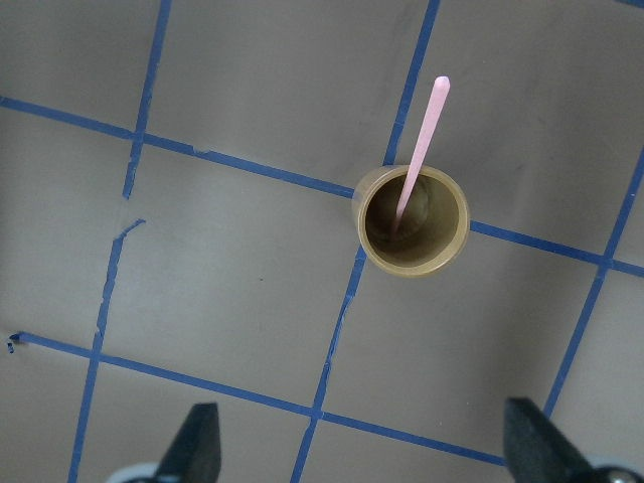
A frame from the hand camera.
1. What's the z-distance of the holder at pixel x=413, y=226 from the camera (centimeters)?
The depth is 45.1 cm.
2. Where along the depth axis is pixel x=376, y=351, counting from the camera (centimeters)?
It's roughly 49.1 cm from the lens.
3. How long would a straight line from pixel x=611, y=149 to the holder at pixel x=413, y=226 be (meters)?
About 0.203 m.
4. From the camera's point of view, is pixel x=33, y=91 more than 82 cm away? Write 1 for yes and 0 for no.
0
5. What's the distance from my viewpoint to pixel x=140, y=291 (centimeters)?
48.8 cm.
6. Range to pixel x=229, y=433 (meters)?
Roughly 0.513 m from the viewpoint.
